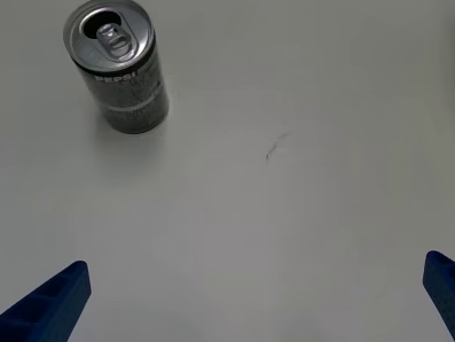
Operator: What's the grasp width for the can @ (116, 51)?
Robot: Edge to edge, the can @ (116, 51) spans 5.0 cm.
Operator: Report the depth value at the can @ (116, 51).
Robot: The distance from the camera to the can @ (116, 51) is 26.2 cm.
